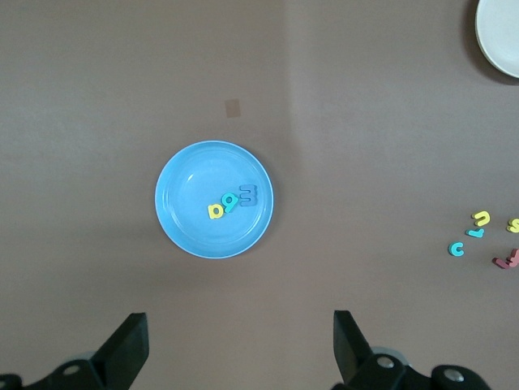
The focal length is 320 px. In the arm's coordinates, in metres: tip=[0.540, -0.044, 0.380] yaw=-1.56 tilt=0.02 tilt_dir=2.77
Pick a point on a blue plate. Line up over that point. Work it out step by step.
Blue plate: pixel (190, 175)
Spot straight below the gripper: (258, 211)
Gap right in the picture ≈ -0.113 m
Gap up in the picture ≈ 0.064 m
Picture right, in the arm's axes = (cos(yaw), sin(yaw)) = (cos(-1.56), sin(-1.56)) = (0.011, -1.000)
Picture up, in the arm's axes = (-sin(yaw), cos(yaw)) = (1.000, 0.011)
Move = gap right · picture right + gap up · picture up = -0.113 · (0.011, -1.000) + 0.064 · (1.000, 0.011) = (0.063, 0.114) m
Goal = tip + move = (0.540, -0.044) + (0.063, 0.114) = (0.603, 0.070) m
Length of the move = √(0.063² + 0.114²) = 0.130 m
Lined up already (within 0.02 m)? 0.130 ≥ 0.02, so no
